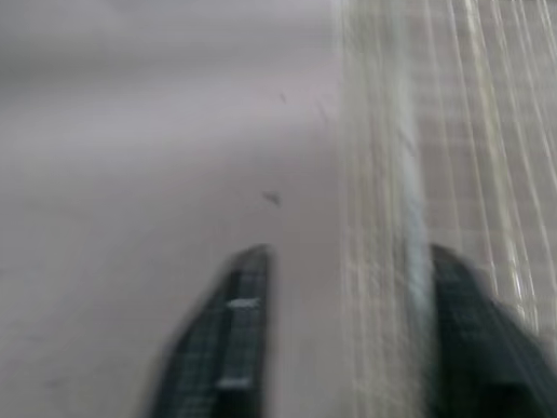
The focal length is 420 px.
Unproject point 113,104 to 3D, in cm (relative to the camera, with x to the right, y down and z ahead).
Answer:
(-7.4, -4.7, 19.4)

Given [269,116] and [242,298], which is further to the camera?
[269,116]

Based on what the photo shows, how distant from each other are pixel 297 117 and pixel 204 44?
0.190 ft

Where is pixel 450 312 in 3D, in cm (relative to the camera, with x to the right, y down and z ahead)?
(2.8, 1.7, 6.8)

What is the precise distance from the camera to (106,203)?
18.1 cm

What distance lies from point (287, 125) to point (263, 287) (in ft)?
0.430

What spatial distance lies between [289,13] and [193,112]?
0.073 metres

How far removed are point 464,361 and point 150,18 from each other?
0.675 ft

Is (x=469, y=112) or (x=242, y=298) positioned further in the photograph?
(x=469, y=112)

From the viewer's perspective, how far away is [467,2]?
0.228 m

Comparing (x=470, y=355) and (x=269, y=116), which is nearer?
(x=470, y=355)

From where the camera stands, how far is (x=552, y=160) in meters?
0.199

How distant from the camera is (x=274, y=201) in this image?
0.607 feet

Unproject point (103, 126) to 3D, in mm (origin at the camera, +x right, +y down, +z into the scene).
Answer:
(-78, -36, 191)

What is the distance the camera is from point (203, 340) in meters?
0.068

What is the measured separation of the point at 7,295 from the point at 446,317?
168mm

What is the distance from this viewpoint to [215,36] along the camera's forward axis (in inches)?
8.16

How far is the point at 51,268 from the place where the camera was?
172mm

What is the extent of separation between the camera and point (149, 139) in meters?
0.190

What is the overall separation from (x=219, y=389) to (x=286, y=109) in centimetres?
15.6

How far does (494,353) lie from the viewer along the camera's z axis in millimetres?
62
